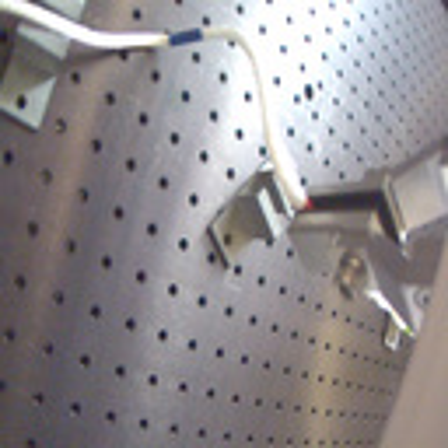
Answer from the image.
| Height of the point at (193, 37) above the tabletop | 24mm. |
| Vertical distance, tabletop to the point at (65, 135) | 0mm. |
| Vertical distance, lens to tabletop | 223mm. |
